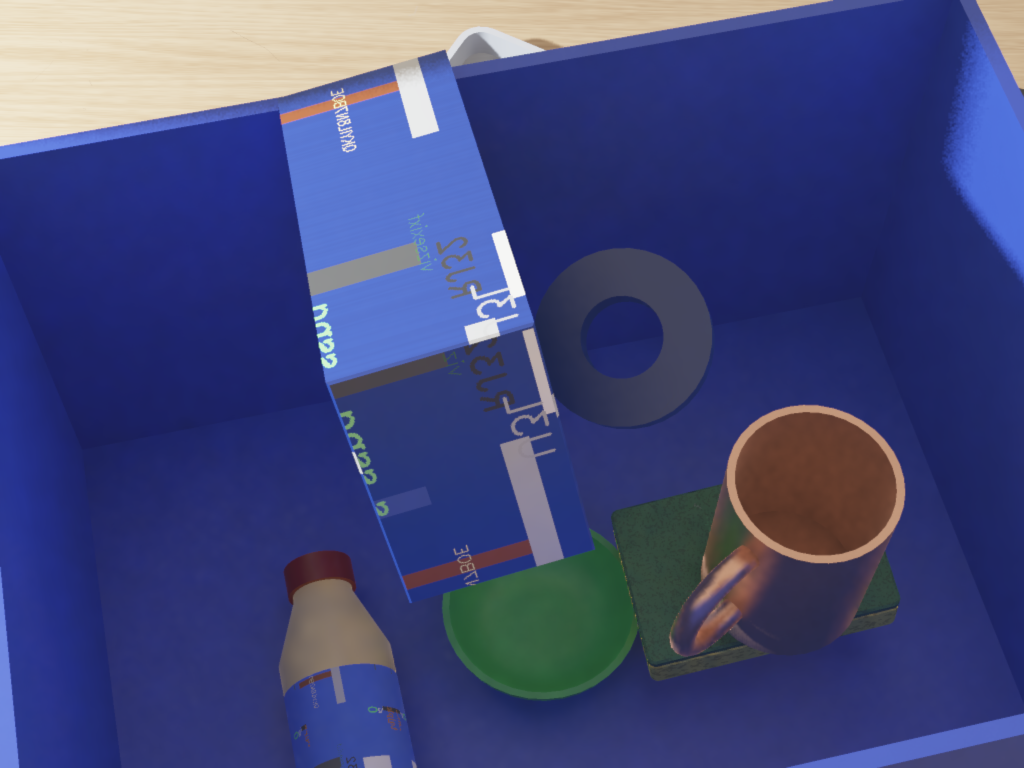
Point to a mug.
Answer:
[802,507]

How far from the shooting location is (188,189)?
27.51 inches

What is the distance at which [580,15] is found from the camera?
3.245 feet

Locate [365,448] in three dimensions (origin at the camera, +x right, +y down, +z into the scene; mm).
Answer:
(-46, 20, 563)

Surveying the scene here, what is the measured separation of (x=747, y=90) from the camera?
727 mm

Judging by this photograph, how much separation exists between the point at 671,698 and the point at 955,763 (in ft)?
0.77

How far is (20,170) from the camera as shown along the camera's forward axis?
667 millimetres

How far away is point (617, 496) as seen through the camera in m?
0.83

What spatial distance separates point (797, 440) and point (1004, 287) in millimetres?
107

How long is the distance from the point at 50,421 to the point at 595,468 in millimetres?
251

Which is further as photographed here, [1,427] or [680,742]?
[680,742]

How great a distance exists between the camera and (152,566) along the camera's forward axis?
81.2cm

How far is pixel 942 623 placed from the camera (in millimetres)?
799

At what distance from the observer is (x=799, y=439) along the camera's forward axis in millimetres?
692

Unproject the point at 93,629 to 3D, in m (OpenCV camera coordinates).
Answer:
(-0.179, 0.105, 0.761)

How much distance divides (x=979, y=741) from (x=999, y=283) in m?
0.23

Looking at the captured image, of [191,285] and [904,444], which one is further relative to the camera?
[904,444]
